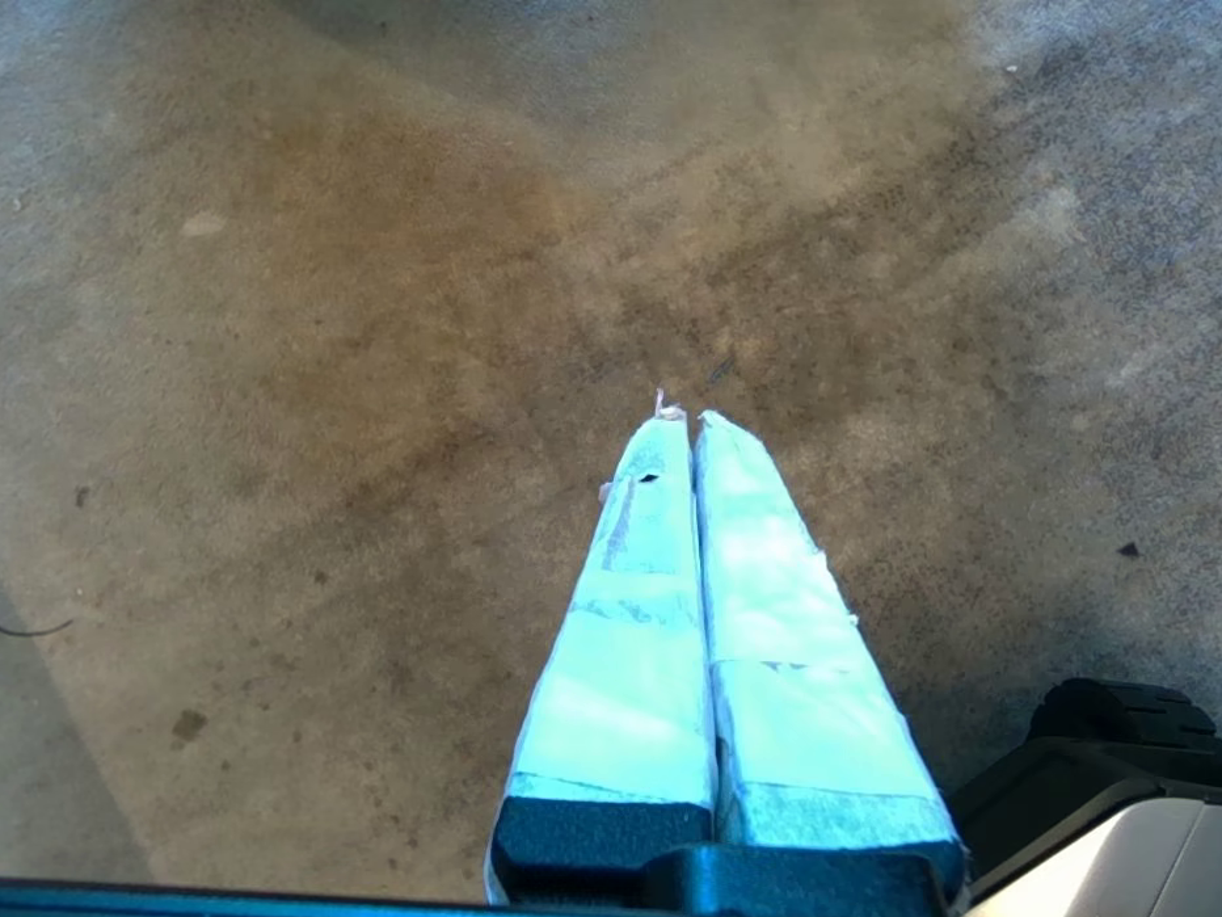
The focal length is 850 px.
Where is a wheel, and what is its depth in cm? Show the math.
Pixel: (1095, 710)
Endpoints: (1038, 707), (1209, 718)
Span in the image = √((1209 - 1038)² + (718 - 707)²) = 171 px
Physical span ≈ 10.1 cm
Distance from the camera = focal length × physical span / span in the image = 850 × 10.1 / 171 = 50.2 cm
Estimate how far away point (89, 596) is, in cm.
58.1
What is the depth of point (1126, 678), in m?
0.590
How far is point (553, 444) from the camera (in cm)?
58.3
